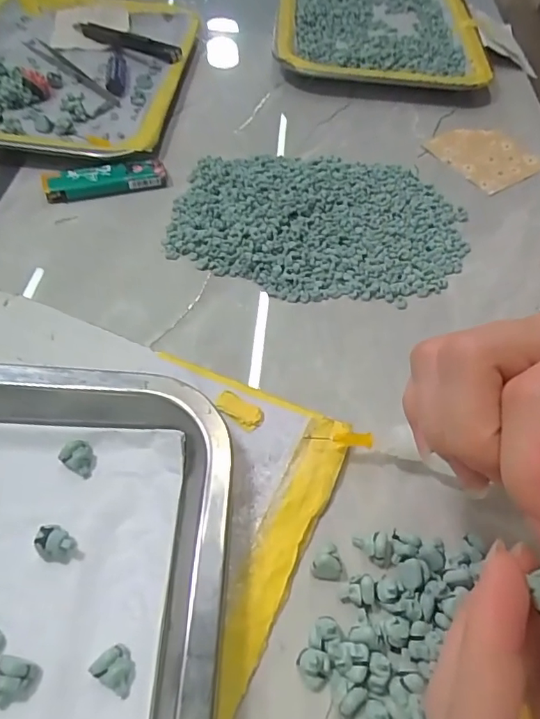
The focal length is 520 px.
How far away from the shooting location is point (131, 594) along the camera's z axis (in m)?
0.200

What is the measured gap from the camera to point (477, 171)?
15.60 inches

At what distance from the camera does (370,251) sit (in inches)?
12.97

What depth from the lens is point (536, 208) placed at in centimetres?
37.5

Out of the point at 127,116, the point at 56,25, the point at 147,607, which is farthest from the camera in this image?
the point at 56,25

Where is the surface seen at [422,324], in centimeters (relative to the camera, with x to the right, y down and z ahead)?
(8.8, -2.0, 30.0)

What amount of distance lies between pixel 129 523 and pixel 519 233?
0.311 m

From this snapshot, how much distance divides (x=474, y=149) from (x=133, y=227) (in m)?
0.275

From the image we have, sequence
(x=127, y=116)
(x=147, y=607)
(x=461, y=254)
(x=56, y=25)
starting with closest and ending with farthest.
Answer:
(x=147, y=607) → (x=461, y=254) → (x=127, y=116) → (x=56, y=25)

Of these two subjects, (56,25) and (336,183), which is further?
(56,25)

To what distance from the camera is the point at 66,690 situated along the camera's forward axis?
181 mm

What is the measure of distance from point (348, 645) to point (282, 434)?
3.61 inches

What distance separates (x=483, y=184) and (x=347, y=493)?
0.273m

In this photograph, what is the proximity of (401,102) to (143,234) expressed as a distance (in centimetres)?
27.3

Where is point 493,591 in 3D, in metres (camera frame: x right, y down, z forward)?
(0.056, 0.058, 0.131)

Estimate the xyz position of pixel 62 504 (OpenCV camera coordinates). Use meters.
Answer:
(-0.087, 0.061, 0.218)

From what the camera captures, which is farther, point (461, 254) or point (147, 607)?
point (461, 254)

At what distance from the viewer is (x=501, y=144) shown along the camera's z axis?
0.421 meters

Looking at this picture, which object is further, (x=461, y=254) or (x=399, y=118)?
(x=399, y=118)

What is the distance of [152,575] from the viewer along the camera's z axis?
204mm

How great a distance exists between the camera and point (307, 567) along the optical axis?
21.2 centimetres

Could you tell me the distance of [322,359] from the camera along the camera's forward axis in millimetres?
282

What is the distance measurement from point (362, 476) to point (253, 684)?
0.314 feet
